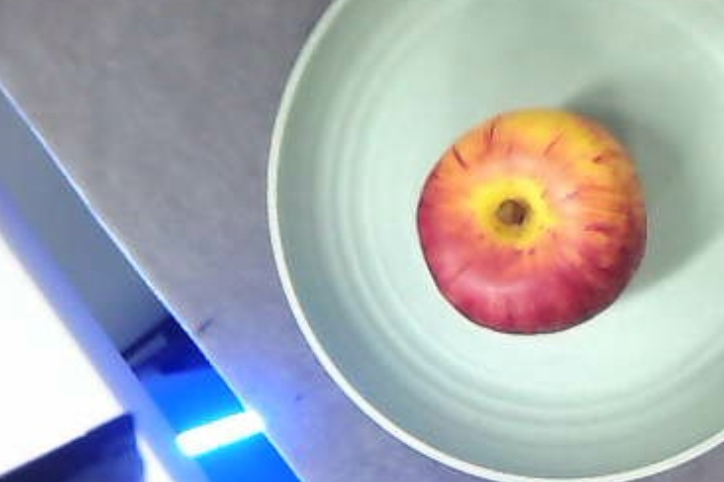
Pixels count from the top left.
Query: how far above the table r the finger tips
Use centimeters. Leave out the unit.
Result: 19.3
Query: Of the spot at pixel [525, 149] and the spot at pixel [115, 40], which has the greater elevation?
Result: spot at pixel [525, 149]
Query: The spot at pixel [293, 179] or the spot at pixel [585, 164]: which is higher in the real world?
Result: spot at pixel [585, 164]
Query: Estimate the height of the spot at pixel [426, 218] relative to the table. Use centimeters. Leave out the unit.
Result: 6.0
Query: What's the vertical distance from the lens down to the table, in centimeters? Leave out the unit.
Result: 32.3
